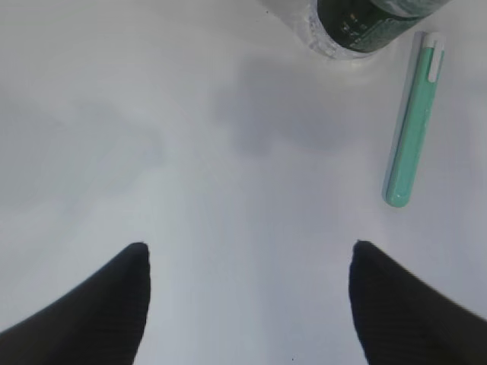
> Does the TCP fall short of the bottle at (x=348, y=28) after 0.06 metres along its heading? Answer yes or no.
yes
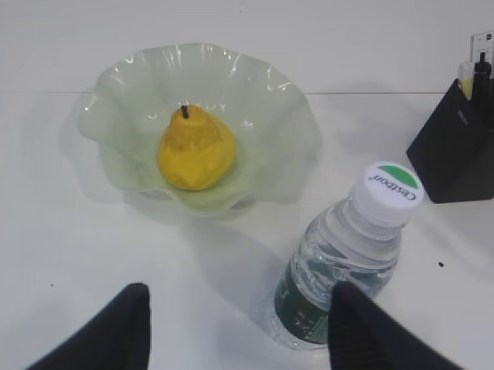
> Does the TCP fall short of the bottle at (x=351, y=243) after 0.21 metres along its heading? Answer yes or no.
no
